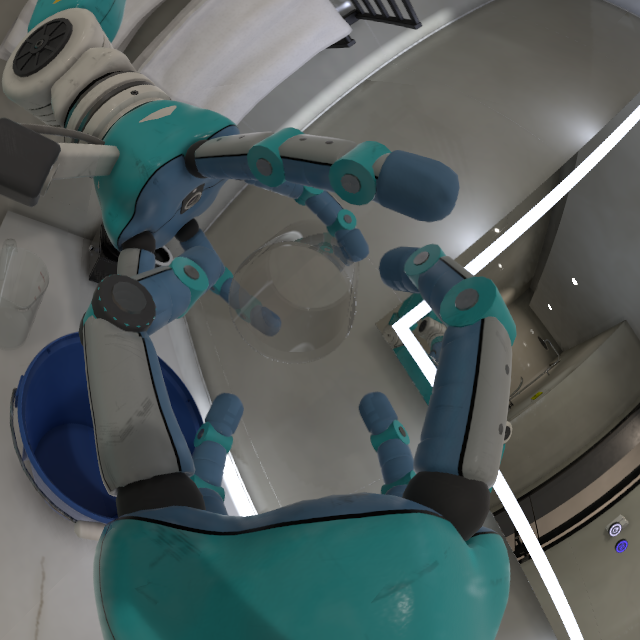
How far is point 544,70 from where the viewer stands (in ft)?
1.302

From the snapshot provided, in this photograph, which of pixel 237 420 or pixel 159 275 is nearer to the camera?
pixel 159 275

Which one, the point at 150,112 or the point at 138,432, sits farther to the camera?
the point at 150,112

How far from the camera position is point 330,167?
0.231ft

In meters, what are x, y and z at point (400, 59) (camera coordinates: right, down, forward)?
(0.222, -0.718, 0.613)

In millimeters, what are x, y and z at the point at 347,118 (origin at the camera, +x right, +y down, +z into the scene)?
(69, -508, 659)

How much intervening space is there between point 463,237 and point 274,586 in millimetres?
533

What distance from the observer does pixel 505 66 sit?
1.478 ft

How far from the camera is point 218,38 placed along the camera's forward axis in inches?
13.77

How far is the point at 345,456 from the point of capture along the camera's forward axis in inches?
19.68

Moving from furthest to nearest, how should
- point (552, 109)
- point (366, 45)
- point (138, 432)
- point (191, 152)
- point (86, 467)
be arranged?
point (366, 45)
point (552, 109)
point (86, 467)
point (191, 152)
point (138, 432)

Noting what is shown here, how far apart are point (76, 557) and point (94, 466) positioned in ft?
0.532

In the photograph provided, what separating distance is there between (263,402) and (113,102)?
0.591 m

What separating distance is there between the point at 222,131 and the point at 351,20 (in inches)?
29.61

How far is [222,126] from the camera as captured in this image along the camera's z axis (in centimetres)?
10.7

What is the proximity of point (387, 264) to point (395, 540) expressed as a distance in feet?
0.287

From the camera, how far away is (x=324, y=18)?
383 mm

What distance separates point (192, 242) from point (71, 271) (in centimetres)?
65.8

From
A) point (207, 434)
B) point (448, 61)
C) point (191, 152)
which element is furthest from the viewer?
point (448, 61)

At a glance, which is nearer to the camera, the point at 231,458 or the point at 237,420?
the point at 237,420

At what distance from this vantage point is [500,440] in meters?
0.046

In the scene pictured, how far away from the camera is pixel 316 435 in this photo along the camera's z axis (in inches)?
21.17

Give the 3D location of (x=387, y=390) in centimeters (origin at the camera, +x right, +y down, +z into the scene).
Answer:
(11.1, 11.6, 48.7)
